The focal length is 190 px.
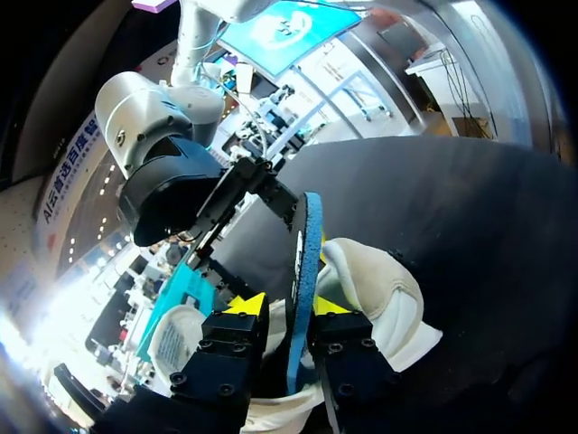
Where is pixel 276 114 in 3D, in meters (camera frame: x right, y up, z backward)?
(-0.173, 1.731, -2.750)

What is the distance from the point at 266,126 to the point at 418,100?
7.202 ft

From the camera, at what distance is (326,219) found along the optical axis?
0.36 metres

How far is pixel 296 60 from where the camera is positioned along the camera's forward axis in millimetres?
1017

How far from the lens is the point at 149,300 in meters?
4.14

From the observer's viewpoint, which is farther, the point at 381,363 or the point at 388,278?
the point at 388,278

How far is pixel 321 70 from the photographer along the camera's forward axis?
9.140ft

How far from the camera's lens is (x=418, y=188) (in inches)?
8.58

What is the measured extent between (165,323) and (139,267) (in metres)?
6.23

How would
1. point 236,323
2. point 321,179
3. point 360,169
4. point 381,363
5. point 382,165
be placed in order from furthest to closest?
point 321,179, point 360,169, point 382,165, point 236,323, point 381,363

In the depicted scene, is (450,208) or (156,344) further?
(450,208)

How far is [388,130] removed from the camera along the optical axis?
181.9cm

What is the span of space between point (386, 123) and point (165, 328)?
2.67m

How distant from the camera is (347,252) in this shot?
0.09 meters

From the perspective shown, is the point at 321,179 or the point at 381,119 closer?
the point at 321,179

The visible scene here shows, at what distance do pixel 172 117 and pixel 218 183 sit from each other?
0.09 meters

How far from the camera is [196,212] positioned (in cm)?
15.1

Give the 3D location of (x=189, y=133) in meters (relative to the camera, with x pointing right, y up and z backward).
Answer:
(-0.109, 0.097, -0.175)

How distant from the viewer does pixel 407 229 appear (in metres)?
0.20

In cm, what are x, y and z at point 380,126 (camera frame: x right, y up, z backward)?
(121.5, 124.2, -205.6)

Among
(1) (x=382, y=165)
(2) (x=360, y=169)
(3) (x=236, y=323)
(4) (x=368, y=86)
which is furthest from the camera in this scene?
(4) (x=368, y=86)

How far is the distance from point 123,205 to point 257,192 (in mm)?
103

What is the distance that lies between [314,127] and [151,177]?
14.834ft
